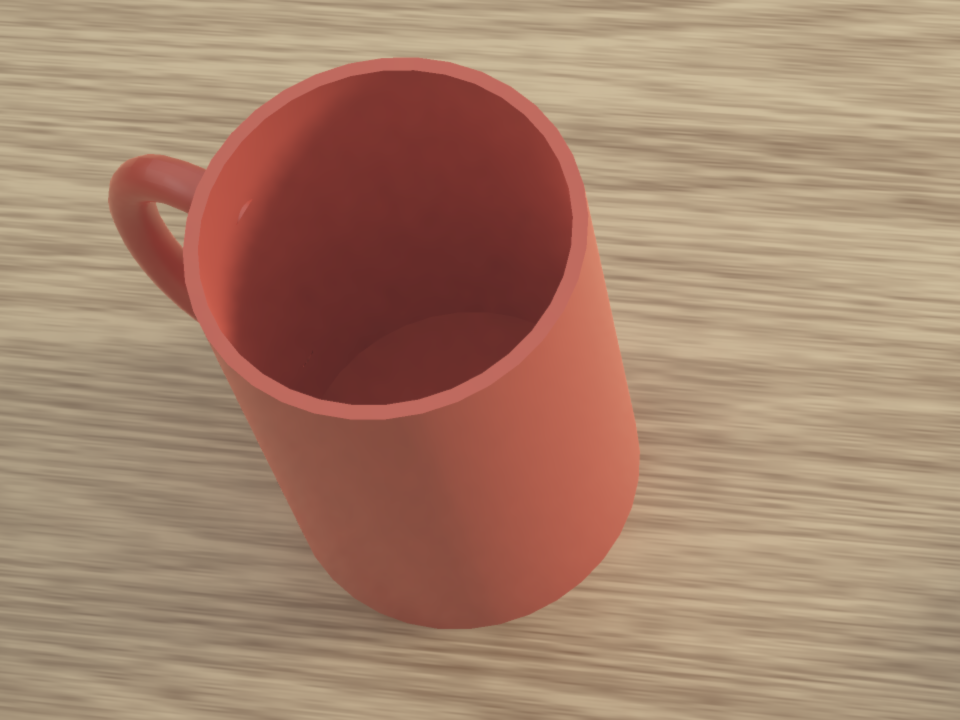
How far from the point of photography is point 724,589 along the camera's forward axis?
660mm

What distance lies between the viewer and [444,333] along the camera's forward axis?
0.69 m

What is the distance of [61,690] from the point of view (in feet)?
2.20

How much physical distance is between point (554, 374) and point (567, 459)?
0.04m

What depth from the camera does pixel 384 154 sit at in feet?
2.06

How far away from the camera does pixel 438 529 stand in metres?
0.61

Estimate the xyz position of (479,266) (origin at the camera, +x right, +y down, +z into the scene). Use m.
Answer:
(0.000, -0.021, 0.672)

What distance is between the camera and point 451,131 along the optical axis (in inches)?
24.29

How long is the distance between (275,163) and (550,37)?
137 millimetres

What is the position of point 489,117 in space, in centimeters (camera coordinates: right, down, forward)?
(0.2, -4.9, 60.4)

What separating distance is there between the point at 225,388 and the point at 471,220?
0.271 ft

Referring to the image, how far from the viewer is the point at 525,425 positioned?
23.12 inches

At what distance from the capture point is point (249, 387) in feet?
1.89

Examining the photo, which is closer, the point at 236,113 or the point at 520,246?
the point at 520,246

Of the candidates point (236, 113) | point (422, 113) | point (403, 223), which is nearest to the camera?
point (422, 113)

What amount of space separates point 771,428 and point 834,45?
0.333 feet

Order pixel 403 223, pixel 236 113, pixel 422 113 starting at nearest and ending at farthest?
pixel 422 113, pixel 403 223, pixel 236 113

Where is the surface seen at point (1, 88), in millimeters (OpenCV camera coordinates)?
(-119, -67, 744)

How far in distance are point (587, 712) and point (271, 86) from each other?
18.1 cm

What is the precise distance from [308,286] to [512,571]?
0.08 m

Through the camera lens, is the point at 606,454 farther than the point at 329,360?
No

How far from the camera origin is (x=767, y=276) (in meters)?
0.69

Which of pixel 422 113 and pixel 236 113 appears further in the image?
pixel 236 113
